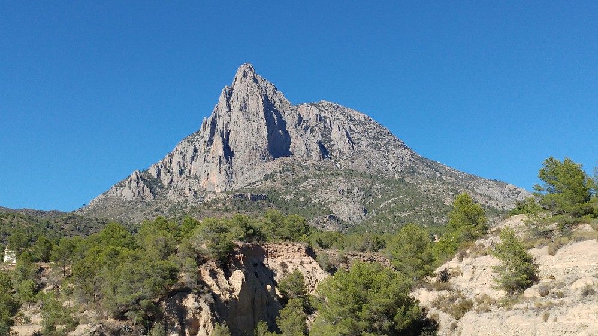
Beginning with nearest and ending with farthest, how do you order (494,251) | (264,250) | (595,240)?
(595,240) → (494,251) → (264,250)

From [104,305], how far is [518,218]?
4049 centimetres

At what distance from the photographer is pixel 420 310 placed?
2831 cm

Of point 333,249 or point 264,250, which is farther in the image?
point 333,249

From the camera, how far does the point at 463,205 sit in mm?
43375

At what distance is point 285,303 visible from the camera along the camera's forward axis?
53812mm

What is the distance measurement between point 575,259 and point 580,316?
18.8 ft

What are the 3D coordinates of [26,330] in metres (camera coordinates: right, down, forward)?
(-24.60, 14.75, 32.44)

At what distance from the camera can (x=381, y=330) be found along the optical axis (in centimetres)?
2697

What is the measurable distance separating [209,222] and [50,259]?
82.8 ft

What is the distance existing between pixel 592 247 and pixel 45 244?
6905 cm

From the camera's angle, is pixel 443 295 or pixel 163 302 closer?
pixel 443 295

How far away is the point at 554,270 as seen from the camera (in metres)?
23.2

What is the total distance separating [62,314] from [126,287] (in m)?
5.21

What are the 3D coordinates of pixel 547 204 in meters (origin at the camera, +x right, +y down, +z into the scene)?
(22.55, 3.28, 32.53)

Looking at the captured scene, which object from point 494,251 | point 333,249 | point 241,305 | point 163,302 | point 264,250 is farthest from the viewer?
point 333,249

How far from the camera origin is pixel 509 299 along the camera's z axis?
76.7ft

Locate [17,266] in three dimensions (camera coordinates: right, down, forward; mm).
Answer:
(-35395, 12401, 45188)

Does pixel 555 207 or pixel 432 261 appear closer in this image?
pixel 555 207

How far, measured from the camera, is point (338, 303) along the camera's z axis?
2855 cm

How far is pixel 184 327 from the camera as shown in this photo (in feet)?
115

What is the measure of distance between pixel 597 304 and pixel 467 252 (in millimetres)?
16076

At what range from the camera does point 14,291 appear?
1663 inches
